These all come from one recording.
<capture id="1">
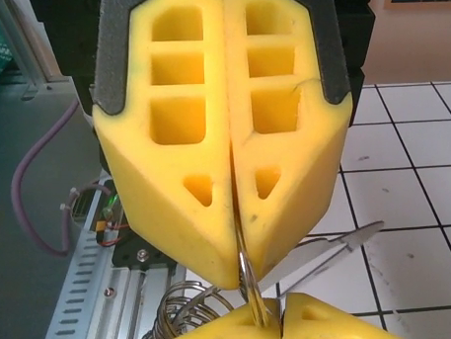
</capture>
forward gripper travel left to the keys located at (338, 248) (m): 0.284
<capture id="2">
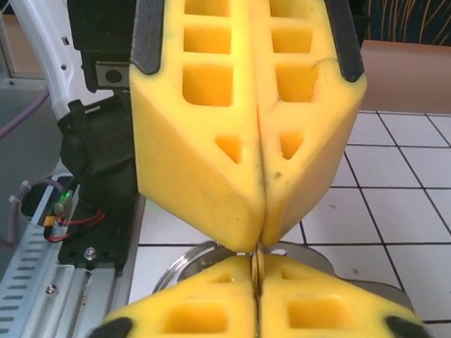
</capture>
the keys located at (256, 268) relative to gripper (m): 0.000 left / 0.011 up / 0.008 back
